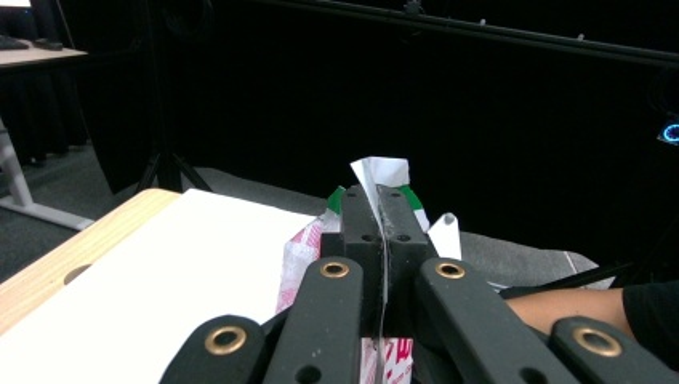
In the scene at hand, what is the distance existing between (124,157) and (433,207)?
1411mm

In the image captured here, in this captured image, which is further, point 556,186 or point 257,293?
point 556,186

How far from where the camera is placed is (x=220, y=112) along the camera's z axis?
155.0 centimetres

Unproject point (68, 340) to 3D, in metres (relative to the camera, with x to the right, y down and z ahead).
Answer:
(-0.309, 0.169, 0.392)

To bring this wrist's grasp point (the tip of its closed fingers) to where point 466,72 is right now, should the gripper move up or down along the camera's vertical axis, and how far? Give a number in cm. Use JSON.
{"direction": "up", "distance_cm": 42.6}

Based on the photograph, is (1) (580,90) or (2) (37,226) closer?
(1) (580,90)

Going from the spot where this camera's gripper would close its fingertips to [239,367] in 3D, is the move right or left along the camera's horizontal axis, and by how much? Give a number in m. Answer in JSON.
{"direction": "left", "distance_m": 0.024}

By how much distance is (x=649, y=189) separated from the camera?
122.2 centimetres

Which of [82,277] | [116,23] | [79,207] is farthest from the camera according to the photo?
[79,207]

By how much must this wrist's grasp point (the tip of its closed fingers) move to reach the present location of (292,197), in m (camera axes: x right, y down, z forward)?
(-0.269, 0.023, 1.796)

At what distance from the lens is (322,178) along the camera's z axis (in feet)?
5.18

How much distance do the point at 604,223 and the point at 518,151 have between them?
0.46 metres

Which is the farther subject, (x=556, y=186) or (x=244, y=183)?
(x=244, y=183)

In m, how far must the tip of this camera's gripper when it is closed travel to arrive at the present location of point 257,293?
0.41

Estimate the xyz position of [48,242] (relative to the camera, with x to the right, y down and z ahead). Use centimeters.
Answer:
(-125.9, 21.8, 149.2)

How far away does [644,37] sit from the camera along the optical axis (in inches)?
43.14

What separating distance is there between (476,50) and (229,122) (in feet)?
3.43

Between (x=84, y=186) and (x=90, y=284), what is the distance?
70.08 inches

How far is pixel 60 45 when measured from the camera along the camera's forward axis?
1252 mm

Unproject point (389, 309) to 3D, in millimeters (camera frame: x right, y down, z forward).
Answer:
(12, 28, 83)

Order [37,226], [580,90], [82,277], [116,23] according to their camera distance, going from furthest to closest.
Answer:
1. [37,226]
2. [116,23]
3. [580,90]
4. [82,277]

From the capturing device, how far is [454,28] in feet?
3.63

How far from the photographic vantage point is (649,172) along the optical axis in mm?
1208

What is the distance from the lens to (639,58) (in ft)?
3.38

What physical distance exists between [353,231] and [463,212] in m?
1.50

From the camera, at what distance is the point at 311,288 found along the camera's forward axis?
66 mm
